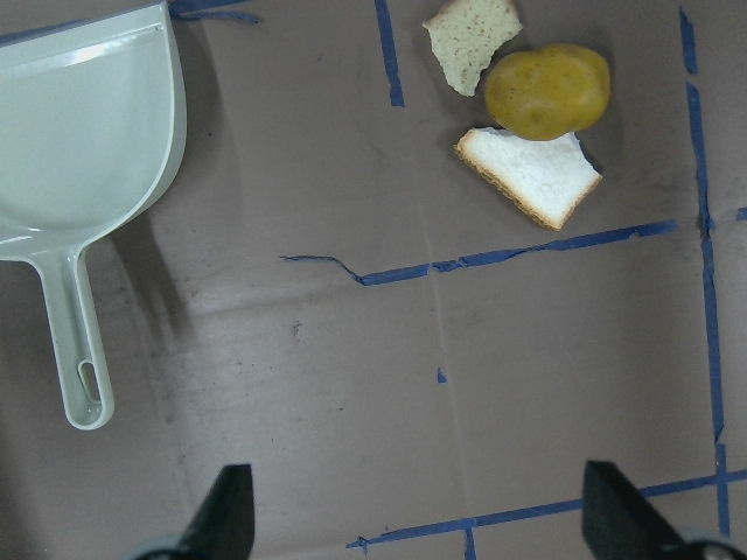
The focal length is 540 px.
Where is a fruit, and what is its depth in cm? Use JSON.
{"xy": [549, 88], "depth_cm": 38.2}
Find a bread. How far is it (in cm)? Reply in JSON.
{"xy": [530, 175], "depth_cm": 43.3}
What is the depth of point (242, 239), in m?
0.453
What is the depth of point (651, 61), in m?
0.434
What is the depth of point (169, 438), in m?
0.482
